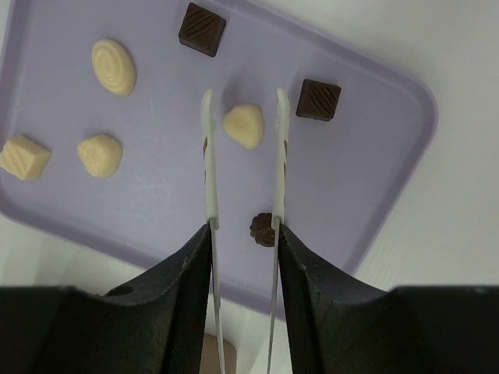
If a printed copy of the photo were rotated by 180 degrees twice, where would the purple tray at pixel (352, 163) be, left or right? right
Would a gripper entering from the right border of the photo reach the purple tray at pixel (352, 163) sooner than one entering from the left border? yes
